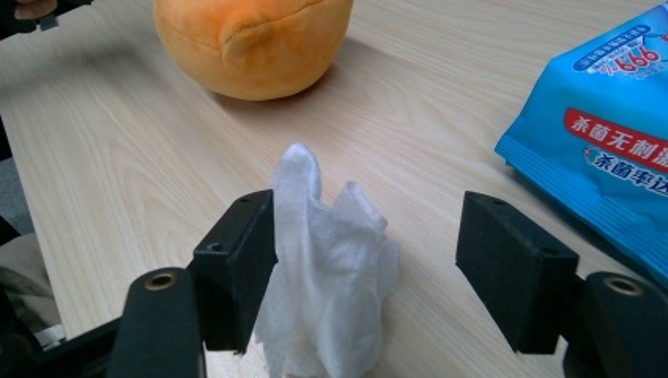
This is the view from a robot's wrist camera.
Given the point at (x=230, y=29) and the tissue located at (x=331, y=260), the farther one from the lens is the point at (x=230, y=29).
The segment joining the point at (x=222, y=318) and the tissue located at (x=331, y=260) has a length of 0.044 m.
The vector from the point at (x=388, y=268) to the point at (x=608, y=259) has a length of 0.101 m.
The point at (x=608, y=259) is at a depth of 0.156 m.
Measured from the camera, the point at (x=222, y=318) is 0.070 m away.
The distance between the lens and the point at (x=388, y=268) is 0.161 m.
